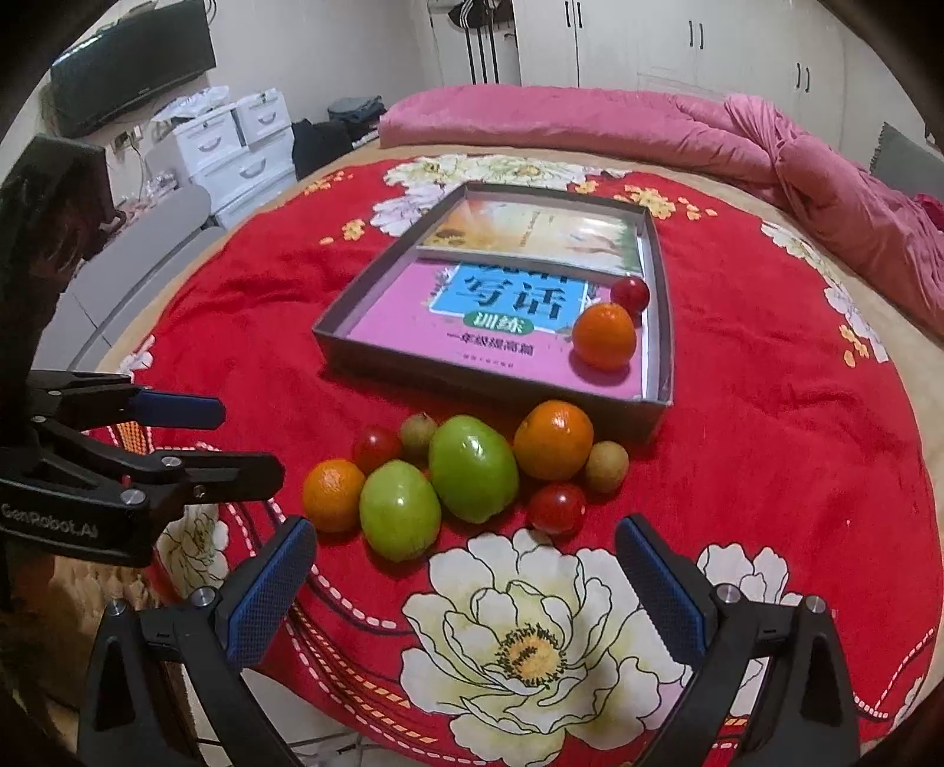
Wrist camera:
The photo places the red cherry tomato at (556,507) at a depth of 16.5 centimeters.
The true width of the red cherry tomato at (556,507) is 2.9 centimeters.
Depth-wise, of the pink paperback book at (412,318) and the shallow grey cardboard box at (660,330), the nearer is the shallow grey cardboard box.
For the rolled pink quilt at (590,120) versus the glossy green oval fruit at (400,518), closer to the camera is the glossy green oval fruit.
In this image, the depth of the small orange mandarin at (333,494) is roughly 16.9 centimeters.
